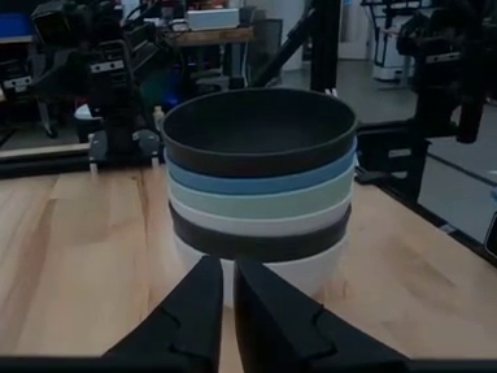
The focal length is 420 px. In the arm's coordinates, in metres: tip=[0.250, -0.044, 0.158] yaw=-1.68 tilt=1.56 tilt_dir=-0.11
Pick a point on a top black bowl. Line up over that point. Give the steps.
Top black bowl: pixel (266, 131)
Spot straight below the gripper: below the picture
Error right in the picture ≈ 0.052 m
Error up in the picture ≈ 0.288 m
Picture right, in the arm's axes = (cos(yaw), sin(yaw)) = (cos(-1.68), sin(-1.68)) = (-0.109, -0.994)
Picture up, in the arm's axes = (-sin(yaw), cos(yaw)) = (0.994, -0.109)
Move = error right × picture right + error up × picture up = 0.052 × (-0.109, -0.994) + 0.288 × (0.994, -0.109) = (0.281, -0.083) m
Goal = tip + move = (0.250, -0.044) + (0.281, -0.083) = (0.531, -0.127) m
Length of the move = √(0.281² + (-0.083)²) = 0.293 m
Already lined up (within 0.02 m)? 0.293 ≥ 0.02, so no
